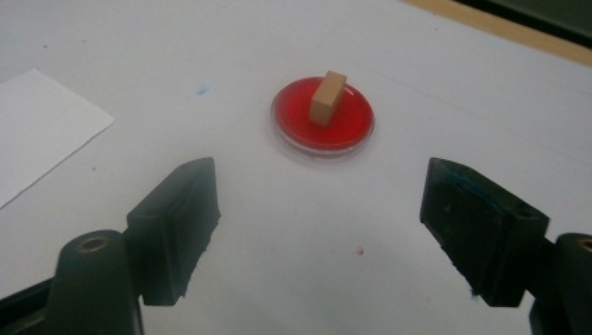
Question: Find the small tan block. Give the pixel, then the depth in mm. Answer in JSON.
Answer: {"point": [328, 98], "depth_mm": 209}

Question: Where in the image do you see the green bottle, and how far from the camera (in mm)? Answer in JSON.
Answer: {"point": null, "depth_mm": null}

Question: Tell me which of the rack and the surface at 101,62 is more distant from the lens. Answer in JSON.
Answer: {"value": null}

